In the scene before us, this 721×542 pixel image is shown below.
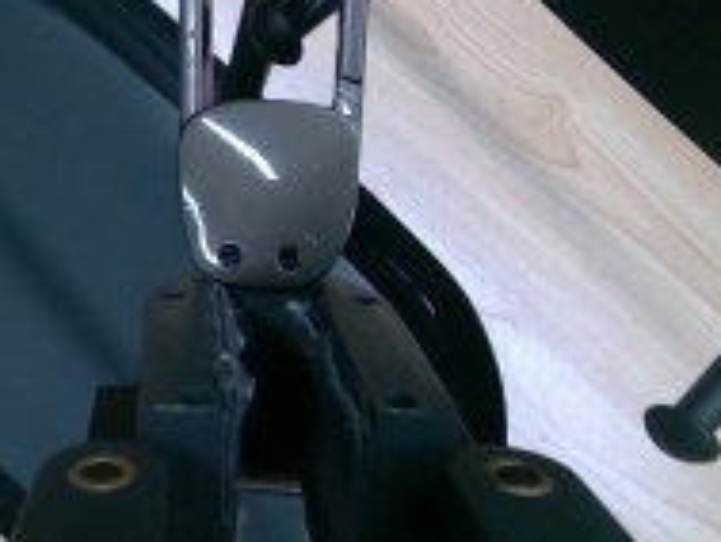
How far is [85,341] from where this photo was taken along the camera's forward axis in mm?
267

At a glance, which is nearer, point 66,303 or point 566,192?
point 66,303

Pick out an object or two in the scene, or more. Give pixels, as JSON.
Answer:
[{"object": "metal keychain clip", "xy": [272, 104]}]

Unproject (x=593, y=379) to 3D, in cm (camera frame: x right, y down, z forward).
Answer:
(8.0, 3.9, 31.5)

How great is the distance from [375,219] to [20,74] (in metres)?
0.13

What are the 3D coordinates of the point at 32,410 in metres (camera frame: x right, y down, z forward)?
(-0.108, 0.046, 0.258)

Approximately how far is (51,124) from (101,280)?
0.190 ft

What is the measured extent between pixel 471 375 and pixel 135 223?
0.408ft

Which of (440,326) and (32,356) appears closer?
(32,356)

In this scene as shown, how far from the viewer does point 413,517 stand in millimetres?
77

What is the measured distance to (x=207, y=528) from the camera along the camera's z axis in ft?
0.25

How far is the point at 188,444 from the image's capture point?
74 millimetres

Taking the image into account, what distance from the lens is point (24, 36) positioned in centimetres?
28.0

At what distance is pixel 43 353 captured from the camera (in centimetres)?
26.3

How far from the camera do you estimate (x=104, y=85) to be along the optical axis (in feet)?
0.93

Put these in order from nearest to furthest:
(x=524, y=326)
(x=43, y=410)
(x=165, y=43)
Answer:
(x=43, y=410), (x=165, y=43), (x=524, y=326)

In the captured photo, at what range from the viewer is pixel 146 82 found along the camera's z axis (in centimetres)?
28.8

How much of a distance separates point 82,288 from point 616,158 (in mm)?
202
